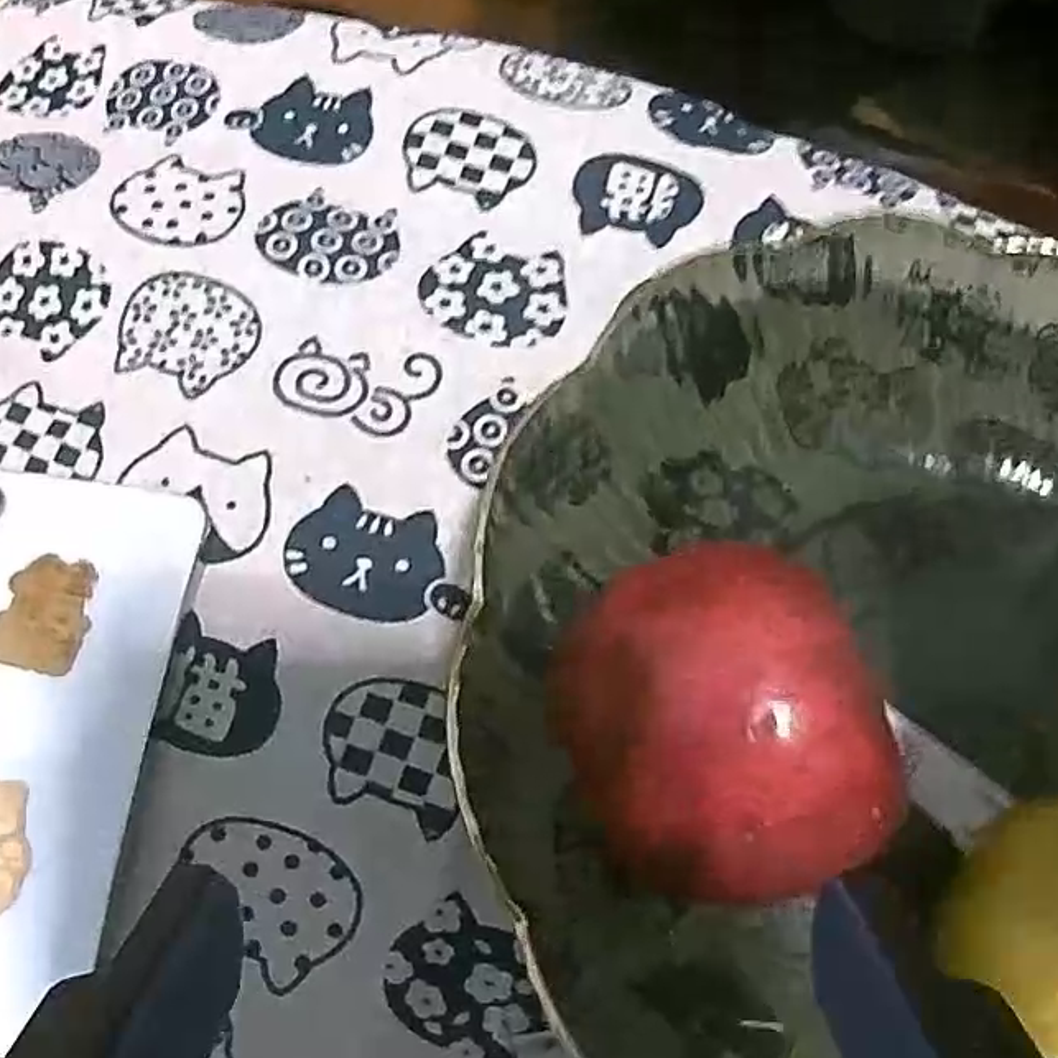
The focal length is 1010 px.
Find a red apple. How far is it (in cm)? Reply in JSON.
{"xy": [713, 703], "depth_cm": 16.9}
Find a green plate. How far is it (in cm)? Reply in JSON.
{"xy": [979, 428], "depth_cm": 26.8}
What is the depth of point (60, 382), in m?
0.26
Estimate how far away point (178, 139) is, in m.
0.28
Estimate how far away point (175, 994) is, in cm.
9.0
